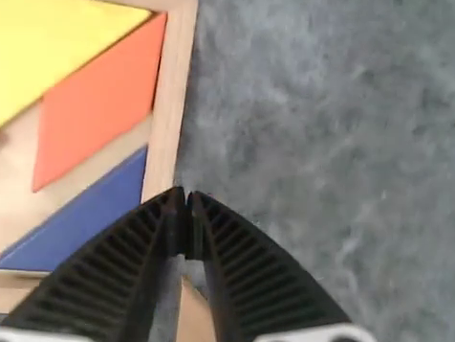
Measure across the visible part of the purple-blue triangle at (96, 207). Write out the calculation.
True size: about 5.7 cm
Edge pixels: (16, 269), (144, 172)
Size in the image = sqrt((144 - 16)^2 + (269 - 172)^2) = 161 px
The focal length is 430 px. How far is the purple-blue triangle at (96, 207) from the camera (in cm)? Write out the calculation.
Distance from the camera = focal length * true size / size in the image = 430 * 5.7 / 161 = 15.2 cm
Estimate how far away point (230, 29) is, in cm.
16.2
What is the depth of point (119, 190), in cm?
15.9
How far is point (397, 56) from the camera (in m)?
0.175
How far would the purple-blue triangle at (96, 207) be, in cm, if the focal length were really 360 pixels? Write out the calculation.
Distance from the camera = focal length * true size / size in the image = 360 * 5.7 / 161 = 12.7 cm
